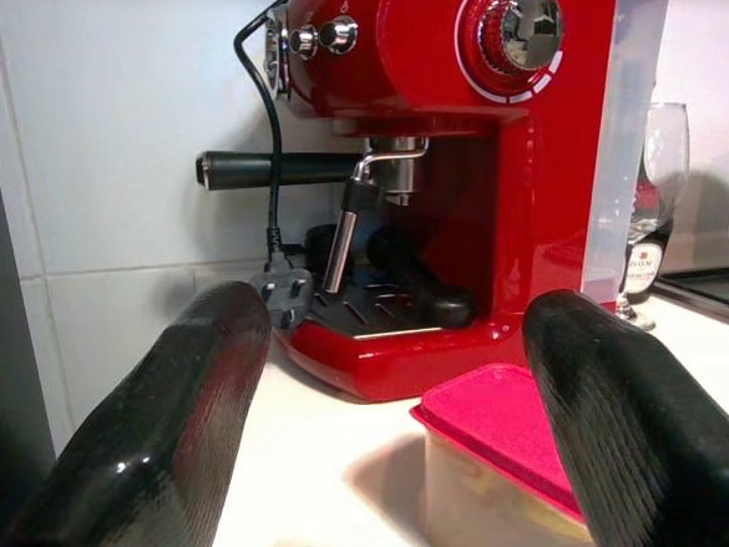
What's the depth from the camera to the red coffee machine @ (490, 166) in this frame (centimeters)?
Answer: 34.2 cm
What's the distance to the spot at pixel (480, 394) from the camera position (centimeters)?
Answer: 21.9 cm
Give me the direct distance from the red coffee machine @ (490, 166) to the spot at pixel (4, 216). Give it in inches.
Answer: 15.3 in
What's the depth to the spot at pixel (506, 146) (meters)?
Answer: 0.329 m
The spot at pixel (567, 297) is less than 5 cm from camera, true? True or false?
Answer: false
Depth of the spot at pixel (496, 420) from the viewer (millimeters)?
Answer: 201 mm
